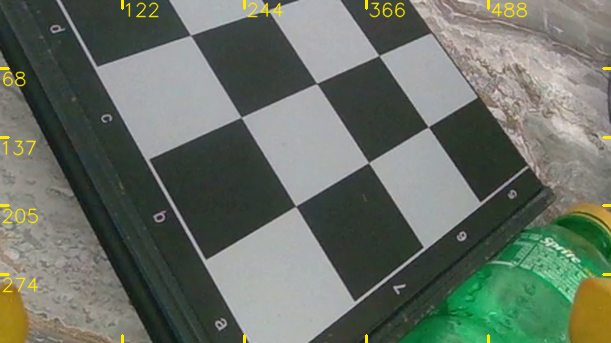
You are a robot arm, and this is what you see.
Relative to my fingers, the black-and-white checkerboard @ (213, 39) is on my left.
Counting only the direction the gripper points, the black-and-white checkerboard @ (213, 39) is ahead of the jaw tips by 5.6 inches.
